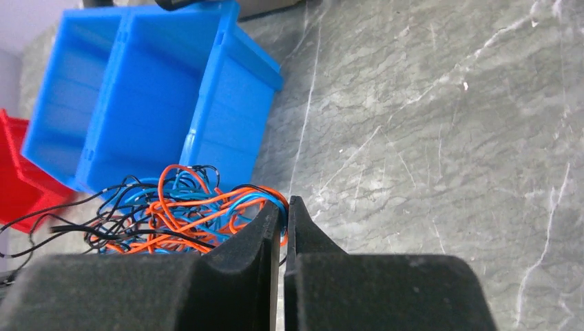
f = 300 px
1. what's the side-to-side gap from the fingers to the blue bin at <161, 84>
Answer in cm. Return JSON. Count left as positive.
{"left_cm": 16.5}
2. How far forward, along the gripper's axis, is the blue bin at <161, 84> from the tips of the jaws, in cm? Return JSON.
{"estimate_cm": 23.3}
